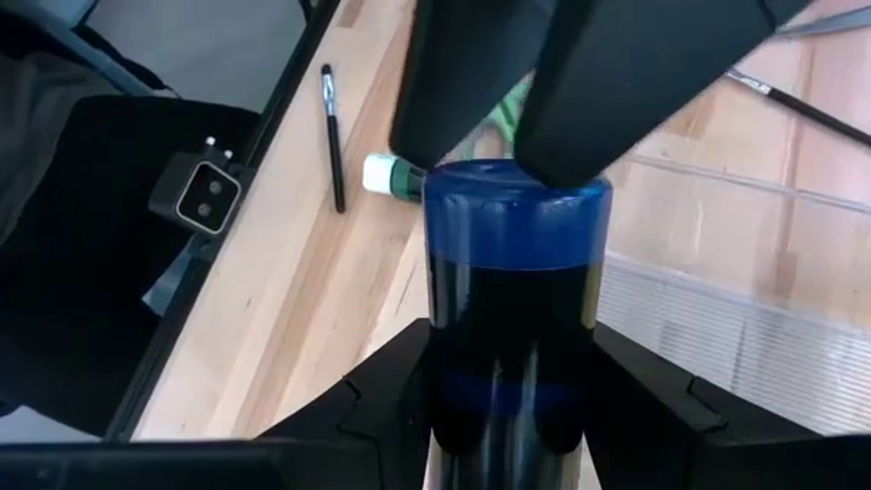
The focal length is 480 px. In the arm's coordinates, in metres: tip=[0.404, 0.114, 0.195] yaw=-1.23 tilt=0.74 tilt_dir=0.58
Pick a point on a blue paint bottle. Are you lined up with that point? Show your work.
Blue paint bottle: pixel (512, 296)
Spot straight below the gripper: (514, 343)
Error right in the image ≈ 0.004 m
Error up in the image ≈ 0.001 m
Image right, in the arm's axes = (cos(yaw), sin(yaw)) = (cos(-1.23), sin(-1.23)) = (0.334, -0.942)
Image up, in the arm's axes = (-sin(yaw), cos(yaw)) = (0.942, 0.334)
Move = error right * image right + error up * image up = 0.004 * (0.334, -0.942) + 0.001 * (0.942, 0.334) = (0.002, -0.003) m
New position = tip + move = (0.404, 0.114) + (0.002, -0.003) = (0.406, 0.111) m
Length of the move = sqrt(0.002^2 + (-0.003)^2) = 0.004 m
Lined up (within 0.02 m)? 0.004 < 0.02, so yes
